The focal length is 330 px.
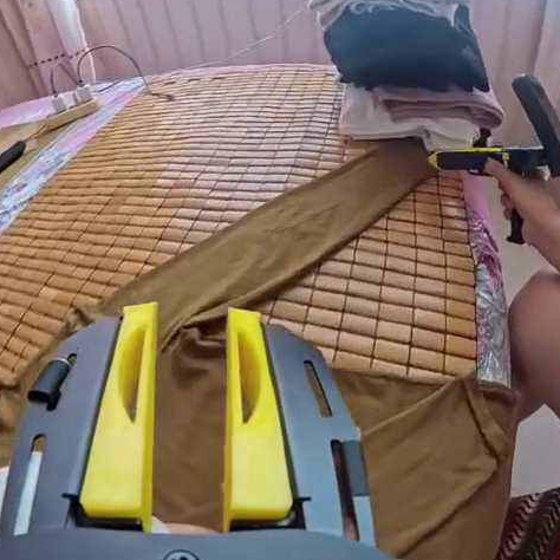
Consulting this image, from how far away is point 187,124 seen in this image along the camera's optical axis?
0.668 m

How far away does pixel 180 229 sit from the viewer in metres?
0.469

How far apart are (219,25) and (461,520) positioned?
1605 millimetres

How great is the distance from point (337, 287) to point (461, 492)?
246 mm

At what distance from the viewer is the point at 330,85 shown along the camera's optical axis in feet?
2.384

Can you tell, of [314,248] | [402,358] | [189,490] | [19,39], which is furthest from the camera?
[19,39]

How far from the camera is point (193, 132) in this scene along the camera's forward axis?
0.639 meters

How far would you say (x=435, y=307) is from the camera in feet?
1.191

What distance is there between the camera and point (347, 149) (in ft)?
1.825

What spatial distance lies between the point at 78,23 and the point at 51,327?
1.586m

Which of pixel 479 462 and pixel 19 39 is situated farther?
pixel 19 39

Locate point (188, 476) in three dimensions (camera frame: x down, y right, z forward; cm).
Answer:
(17.9, -7.6, 26.0)

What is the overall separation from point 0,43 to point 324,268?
194.3cm

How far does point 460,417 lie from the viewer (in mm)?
288

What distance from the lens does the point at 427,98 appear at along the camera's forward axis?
48.4 centimetres

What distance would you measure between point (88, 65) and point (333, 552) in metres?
1.821

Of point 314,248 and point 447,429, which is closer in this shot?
point 447,429

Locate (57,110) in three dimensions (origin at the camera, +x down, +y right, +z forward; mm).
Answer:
(-548, -651, 796)

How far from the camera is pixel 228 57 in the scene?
126.1 centimetres

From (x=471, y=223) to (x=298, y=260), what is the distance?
0.853ft

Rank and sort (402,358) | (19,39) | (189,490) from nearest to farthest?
(189,490)
(402,358)
(19,39)

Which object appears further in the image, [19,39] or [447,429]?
[19,39]

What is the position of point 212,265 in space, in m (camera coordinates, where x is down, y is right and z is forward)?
(-0.019, -0.086, 0.417)
